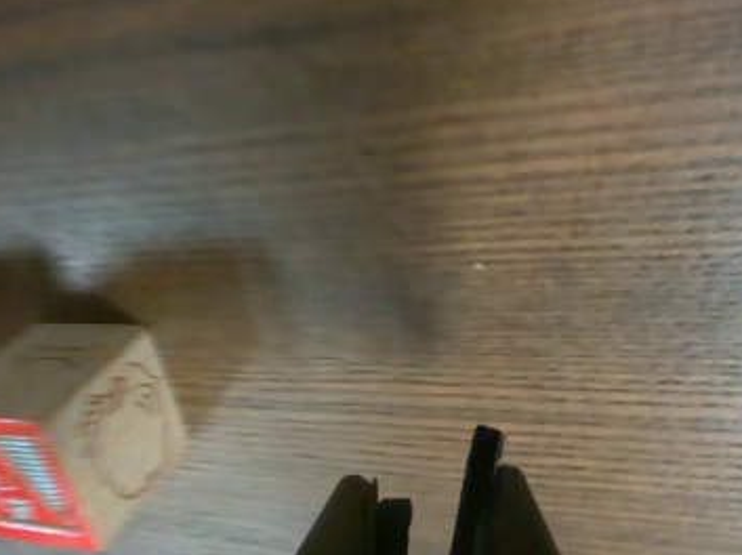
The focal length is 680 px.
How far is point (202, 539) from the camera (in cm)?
16.4
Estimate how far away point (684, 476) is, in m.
0.114
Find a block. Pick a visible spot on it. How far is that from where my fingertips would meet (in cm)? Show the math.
Where the fingertips would meet: at (385, 513), depth ≈ 9.5 cm
Block: at (59, 434), depth ≈ 11.5 cm
Ahead = object depth - fingertip depth = 11.5 - 9.5 = 2.0 cm
Right of the fingertips ≈ -5.5 cm
Down from the fingertips ≈ -0.6 cm
Distance = √(ahead² + right² + down²) = √(2.0² + (-5.5)² + (-0.6)²) = 5.9 cm
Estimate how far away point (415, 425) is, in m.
0.127
